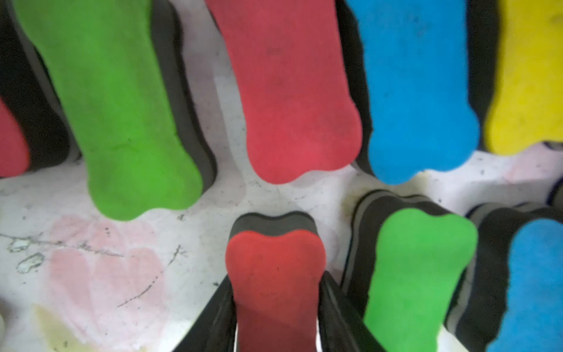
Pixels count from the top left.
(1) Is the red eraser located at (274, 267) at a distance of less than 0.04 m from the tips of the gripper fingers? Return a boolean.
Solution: true
